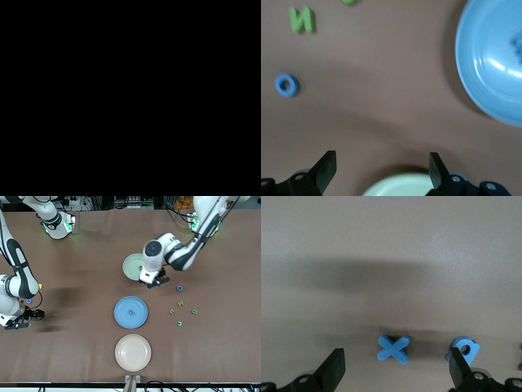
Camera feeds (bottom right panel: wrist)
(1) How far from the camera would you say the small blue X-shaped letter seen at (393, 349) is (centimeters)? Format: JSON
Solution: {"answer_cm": 18.9}
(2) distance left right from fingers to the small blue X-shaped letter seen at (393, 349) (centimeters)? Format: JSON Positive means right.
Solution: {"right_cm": -0.5}
